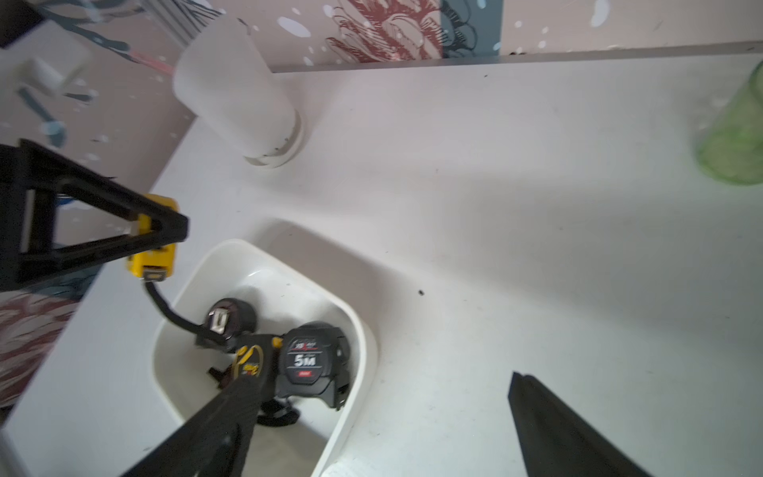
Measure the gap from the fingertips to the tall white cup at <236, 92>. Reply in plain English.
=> From the fingertips, the distance to the tall white cup at <236, 92> comes to 36.1 cm.
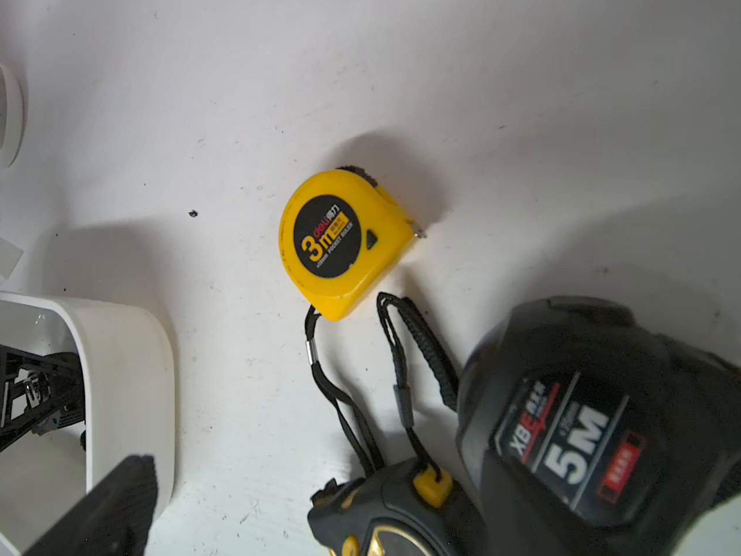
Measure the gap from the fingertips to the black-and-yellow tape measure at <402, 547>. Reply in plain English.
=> From the fingertips, the distance to the black-and-yellow tape measure at <402, 547> comes to 8.1 cm.
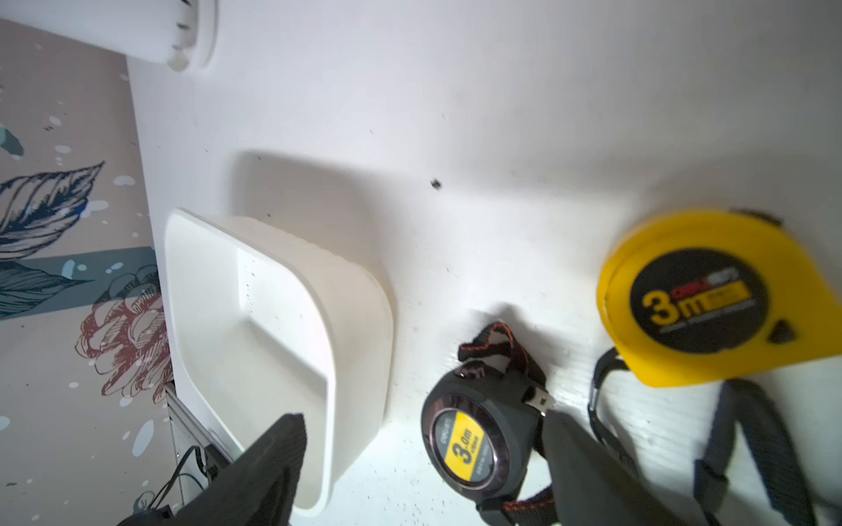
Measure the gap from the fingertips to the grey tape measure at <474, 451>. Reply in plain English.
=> From the fingertips, the distance to the grey tape measure at <474, 451> comes to 6.6 cm.
